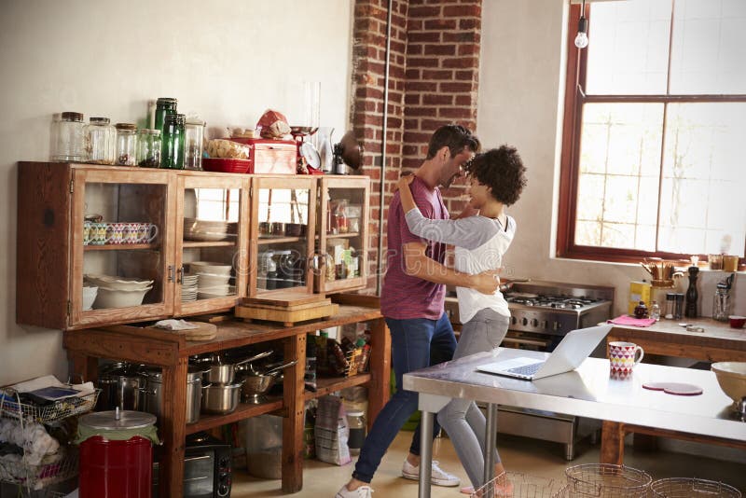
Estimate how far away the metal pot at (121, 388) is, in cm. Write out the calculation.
Edges: (95, 383), (145, 383)
Actual span: about 21.8 cm
Apparent span = 145 - 95 = 50 px
Focal length: about 890 px
Distance from the camera = focal length * actual span / apparent span = 890 * 21.8 / 50 = 388.0 cm
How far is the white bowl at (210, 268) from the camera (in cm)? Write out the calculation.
Edges: (189, 267), (232, 268)
Actual span: about 20.7 cm
Apparent span = sqrt((232 - 189)^2 + (268 - 267)^2) = 43 px
Distance from the camera = focal length * actual span / apparent span = 890 * 20.7 / 43 = 428.4 cm
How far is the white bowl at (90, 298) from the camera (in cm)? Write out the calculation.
Edges: (89, 286), (88, 310)
Actual span: about 10.3 cm
Apparent span = sqrt((89 - 88)^2 + (310 - 286)^2) = 24 px
Distance from the camera = focal length * actual span / apparent span = 890 * 10.3 / 24 = 382.0 cm
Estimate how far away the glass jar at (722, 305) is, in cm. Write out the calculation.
Edges: (722, 288), (720, 321)
Actual span: about 19.7 cm
Apparent span = sqrt((722 - 720)^2 + (321 - 288)^2) = 33 px
Distance from the camera = focal length * actual span / apparent span = 890 * 19.7 / 33 = 531.3 cm
